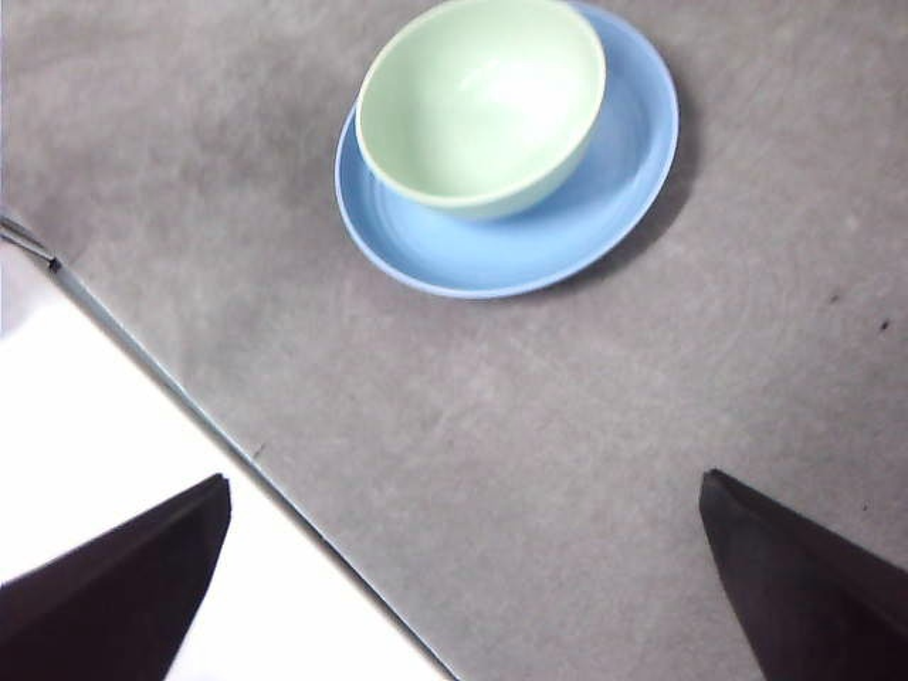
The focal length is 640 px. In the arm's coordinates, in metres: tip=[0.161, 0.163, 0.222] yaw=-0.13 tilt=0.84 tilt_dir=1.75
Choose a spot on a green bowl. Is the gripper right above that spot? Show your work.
Green bowl: at (477, 107)
Going straight down, the gripper lands at: (601, 570)
Gap right in the image ≈ -0.052 m
Gap up in the image ≈ 0.269 m
Image right, in the arm's axes = (cos(yaw), sin(yaw)) = (cos(-0.13), sin(-0.13)) = (0.992, -0.130)
Image up, in the arm's axes = (-sin(yaw), cos(yaw)) = (0.130, 0.992)
Move = gap right × image right + gap up × image up = -0.052 × (0.992, -0.130) + 0.269 × (0.130, 0.992) = (-0.017, 0.274) m
Target = tip + move = (0.161, 0.163) + (-0.017, 0.274) = (0.144, 0.437) m
Distance to move = √((-0.017)² + 0.274²) = 0.275 m
Lined up (within 0.02 m)? 0.275 ≥ 0.02, so no
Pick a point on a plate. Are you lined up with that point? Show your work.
Plate: at (440, 254)
Going straight down, the gripper lands at: (601, 570)
Gap right in the image ≈ -0.078 m
Gap up in the image ≈ 0.175 m
Image right, in the arm's axes = (cos(yaw), sin(yaw)) = (cos(-0.13), sin(-0.13)) = (0.992, -0.130)
Image up, in the arm's axes = (-sin(yaw), cos(yaw)) = (0.130, 0.992)
Move = gap right × image right + gap up × image up = -0.078 × (0.992, -0.130) + 0.175 × (0.130, 0.992) = (-0.055, 0.184) m
Target = tip + move = (0.161, 0.163) + (-0.055, 0.184) = (0.106, 0.347) m
Distance to move = √((-0.055)² + 0.184²) = 0.192 m
Lined up (within 0.02 m)? 0.192 ≥ 0.02, so no
